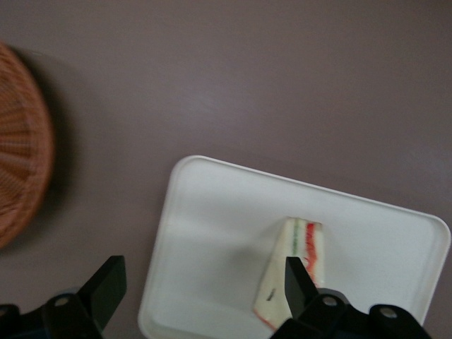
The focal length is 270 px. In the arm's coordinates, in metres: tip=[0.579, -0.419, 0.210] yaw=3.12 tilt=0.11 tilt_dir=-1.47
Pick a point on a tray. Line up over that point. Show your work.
Tray: at (227, 210)
Spot straight below the gripper: (220, 203)
Error right in the picture ≈ 0.009 m
Error up in the picture ≈ -0.009 m
Picture right, in the arm's axes = (cos(yaw), sin(yaw)) = (cos(3.12), sin(3.12)) = (-1.000, 0.022)
Picture up, in the arm's axes = (-sin(yaw), cos(yaw)) = (-0.022, -1.000)
Move = error right * picture right + error up * picture up = 0.009 * (-1.000, 0.022) + (-0.009) * (-0.022, -1.000) = (-0.009, 0.009) m
Target = tip + move = (0.579, -0.419) + (-0.009, 0.009) = (0.570, -0.410) m
Distance to move = sqrt((-0.009)^2 + 0.009^2) = 0.013 m
Lined up already (within 0.02 m)? 0.013 < 0.02, so yes
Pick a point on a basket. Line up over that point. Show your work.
Basket: at (25, 130)
Spot straight below the gripper: (220, 203)
Error right in the picture ≈ -0.244 m
Error up in the picture ≈ 0.099 m
Picture right, in the arm's axes = (cos(yaw), sin(yaw)) = (cos(3.12), sin(3.12)) = (-1.000, 0.022)
Picture up, in the arm's axes = (-sin(yaw), cos(yaw)) = (-0.022, -1.000)
Move = error right * picture right + error up * picture up = -0.244 * (-1.000, 0.022) + 0.099 * (-0.022, -1.000) = (0.242, -0.104) m
Target = tip + move = (0.579, -0.419) + (0.242, -0.104) = (0.821, -0.523) m
Distance to move = sqrt(0.242^2 + (-0.104)^2) = 0.263 m
Lined up already (within 0.02 m)? 0.263 >= 0.02, so no
